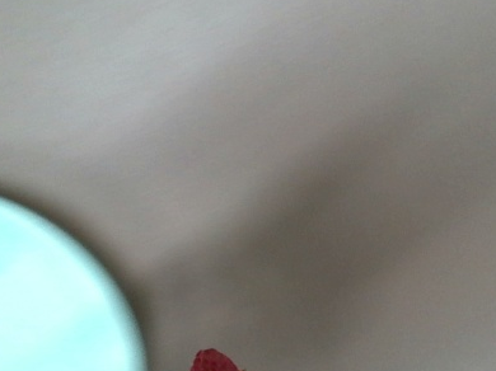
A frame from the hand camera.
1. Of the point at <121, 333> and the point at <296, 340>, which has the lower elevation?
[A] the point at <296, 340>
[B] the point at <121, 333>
A
